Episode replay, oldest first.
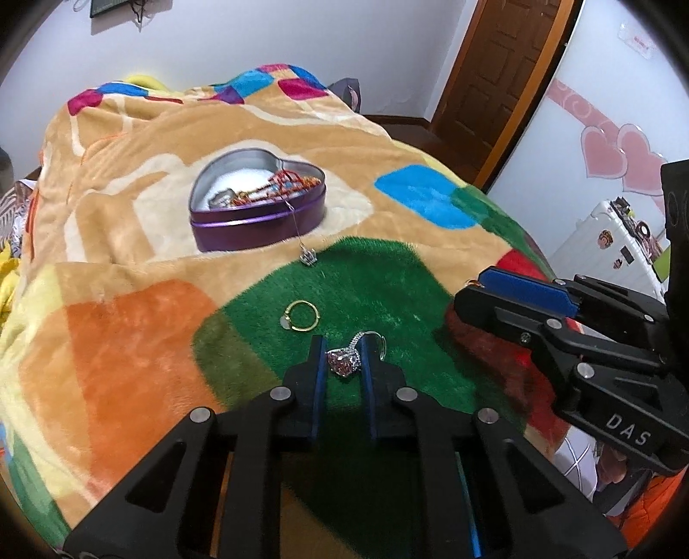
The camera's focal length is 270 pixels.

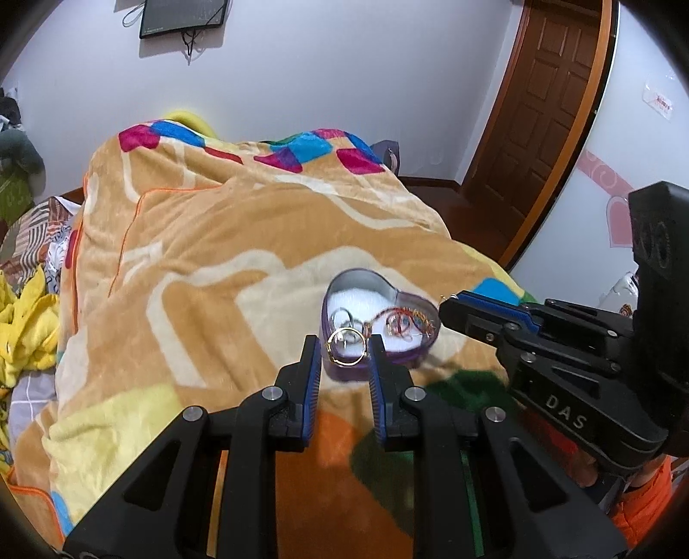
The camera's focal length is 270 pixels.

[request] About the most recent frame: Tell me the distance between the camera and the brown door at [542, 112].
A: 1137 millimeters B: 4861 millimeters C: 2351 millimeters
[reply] A
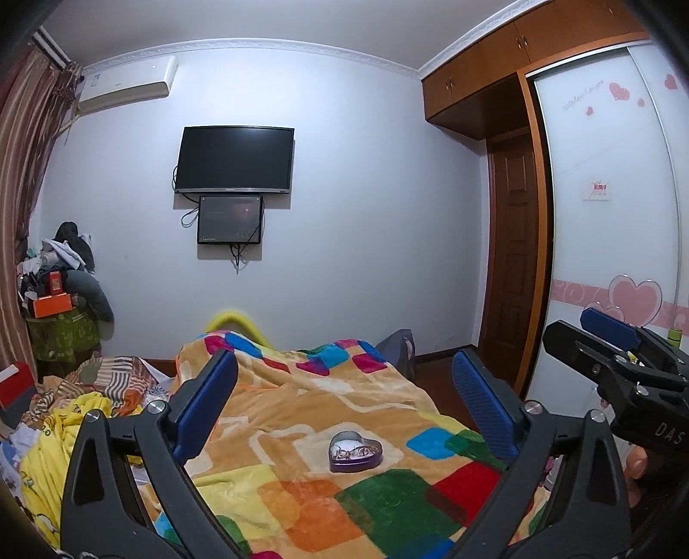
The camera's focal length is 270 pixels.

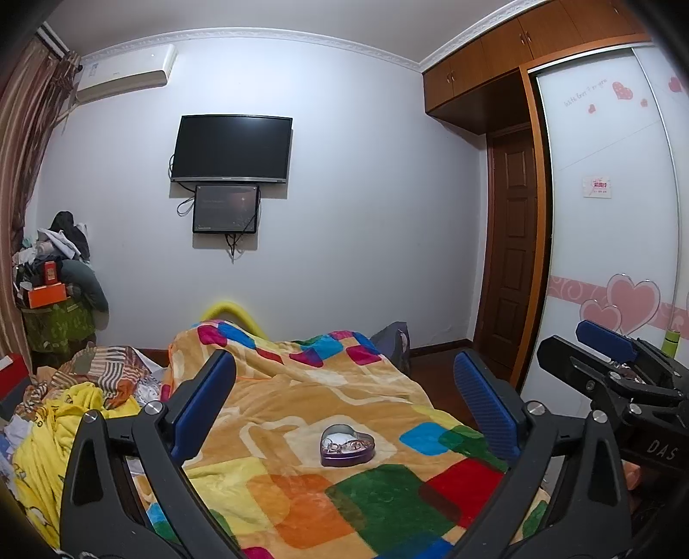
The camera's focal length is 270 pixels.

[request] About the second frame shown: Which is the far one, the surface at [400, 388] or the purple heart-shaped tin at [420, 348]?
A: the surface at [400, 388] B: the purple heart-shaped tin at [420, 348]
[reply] B
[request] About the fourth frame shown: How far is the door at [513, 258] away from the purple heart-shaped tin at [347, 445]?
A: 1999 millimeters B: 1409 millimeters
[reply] A
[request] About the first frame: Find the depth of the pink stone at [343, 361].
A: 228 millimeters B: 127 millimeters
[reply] B
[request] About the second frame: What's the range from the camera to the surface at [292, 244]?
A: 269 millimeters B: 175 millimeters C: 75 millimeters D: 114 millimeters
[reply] A
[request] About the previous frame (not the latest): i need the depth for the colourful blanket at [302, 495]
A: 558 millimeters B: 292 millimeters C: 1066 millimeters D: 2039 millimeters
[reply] B
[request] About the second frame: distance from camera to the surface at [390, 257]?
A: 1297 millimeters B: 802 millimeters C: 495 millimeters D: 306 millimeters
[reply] D
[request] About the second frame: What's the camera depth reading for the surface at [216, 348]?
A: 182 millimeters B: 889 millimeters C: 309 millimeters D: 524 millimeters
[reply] A
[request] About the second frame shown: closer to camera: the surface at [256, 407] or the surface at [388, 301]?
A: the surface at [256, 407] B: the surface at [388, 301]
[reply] A
